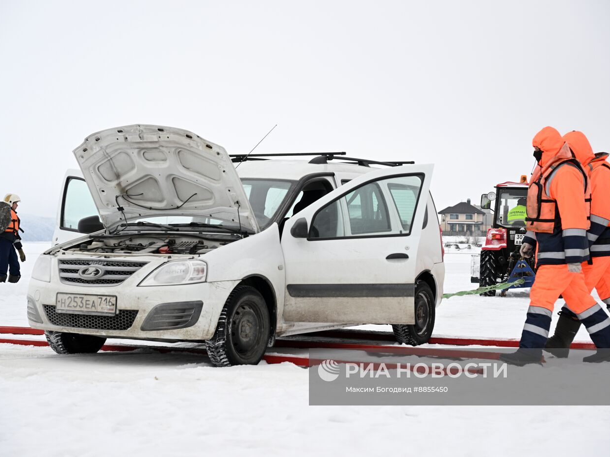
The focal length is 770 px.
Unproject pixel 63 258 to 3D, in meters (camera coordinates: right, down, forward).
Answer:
(-1.95, 0.25, 6.20)

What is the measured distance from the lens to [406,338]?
740 cm

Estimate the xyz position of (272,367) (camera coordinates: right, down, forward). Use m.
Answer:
(-0.26, 1.09, 6.00)

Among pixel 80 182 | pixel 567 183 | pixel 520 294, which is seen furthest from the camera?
pixel 520 294

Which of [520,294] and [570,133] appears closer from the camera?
[570,133]

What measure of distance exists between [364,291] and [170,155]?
200 cm

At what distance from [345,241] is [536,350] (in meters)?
1.85

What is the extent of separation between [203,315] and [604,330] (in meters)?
3.12

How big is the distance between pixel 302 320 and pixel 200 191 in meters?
1.41

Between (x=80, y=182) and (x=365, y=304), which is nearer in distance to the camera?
(x=365, y=304)

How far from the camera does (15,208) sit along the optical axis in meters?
15.5

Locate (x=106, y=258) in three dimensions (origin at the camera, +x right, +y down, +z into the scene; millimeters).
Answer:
(-1560, 235, 6028)

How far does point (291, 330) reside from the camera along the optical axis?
21.9 feet

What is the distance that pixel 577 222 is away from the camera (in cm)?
571

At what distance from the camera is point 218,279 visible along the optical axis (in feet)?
19.1

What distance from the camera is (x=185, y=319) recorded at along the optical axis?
5.76m

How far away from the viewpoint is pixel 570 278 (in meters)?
5.81

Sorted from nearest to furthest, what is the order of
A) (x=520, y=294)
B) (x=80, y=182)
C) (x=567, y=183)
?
1. (x=567, y=183)
2. (x=80, y=182)
3. (x=520, y=294)

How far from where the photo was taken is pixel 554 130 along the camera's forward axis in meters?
6.02

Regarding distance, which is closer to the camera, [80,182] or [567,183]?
[567,183]

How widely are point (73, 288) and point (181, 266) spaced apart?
92 centimetres

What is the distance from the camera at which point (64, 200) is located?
8.47m

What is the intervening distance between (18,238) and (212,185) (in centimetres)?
1058
